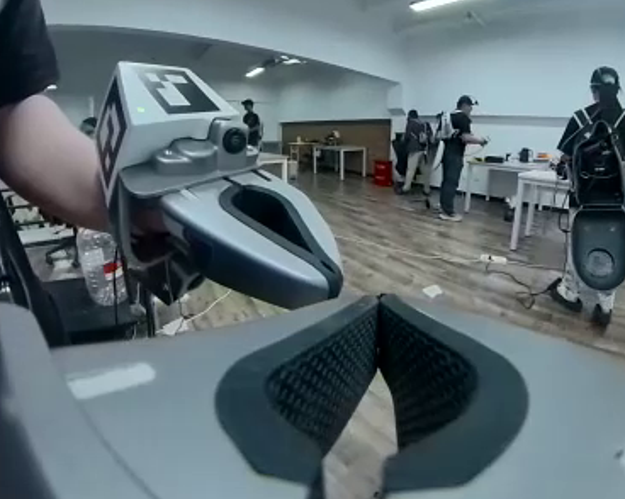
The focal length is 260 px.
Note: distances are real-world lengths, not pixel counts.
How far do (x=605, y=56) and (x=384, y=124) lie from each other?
425.6cm

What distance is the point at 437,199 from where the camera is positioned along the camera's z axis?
385.3 centimetres

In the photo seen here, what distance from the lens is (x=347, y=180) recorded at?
5459mm

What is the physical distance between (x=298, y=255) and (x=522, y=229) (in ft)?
11.000

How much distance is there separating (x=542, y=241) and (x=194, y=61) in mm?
7133

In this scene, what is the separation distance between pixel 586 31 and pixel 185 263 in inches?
184.02

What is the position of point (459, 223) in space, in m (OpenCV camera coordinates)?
(1.784, -0.254, 2.825)

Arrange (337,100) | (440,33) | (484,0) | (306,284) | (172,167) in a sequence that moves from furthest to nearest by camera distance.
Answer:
(337,100) → (440,33) → (484,0) → (172,167) → (306,284)

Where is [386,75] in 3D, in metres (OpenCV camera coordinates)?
(1.227, -3.123, 3.794)

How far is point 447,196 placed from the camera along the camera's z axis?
2881 mm

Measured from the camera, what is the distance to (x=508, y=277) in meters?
1.686

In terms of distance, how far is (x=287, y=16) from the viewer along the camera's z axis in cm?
259.3

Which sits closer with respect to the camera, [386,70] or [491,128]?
[491,128]

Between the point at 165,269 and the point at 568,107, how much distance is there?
14.449 ft

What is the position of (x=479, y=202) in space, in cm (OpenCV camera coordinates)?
(268.7, -64.7, 355.1)

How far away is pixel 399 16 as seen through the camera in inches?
122.39

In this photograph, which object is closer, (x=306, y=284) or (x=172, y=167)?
(x=306, y=284)

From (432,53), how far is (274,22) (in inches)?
115.27

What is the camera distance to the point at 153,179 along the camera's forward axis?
0.467 feet

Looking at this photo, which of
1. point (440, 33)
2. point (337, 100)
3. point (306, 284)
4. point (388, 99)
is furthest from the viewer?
point (337, 100)

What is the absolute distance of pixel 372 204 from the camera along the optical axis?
3727 mm

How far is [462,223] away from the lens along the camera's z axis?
110.98 inches
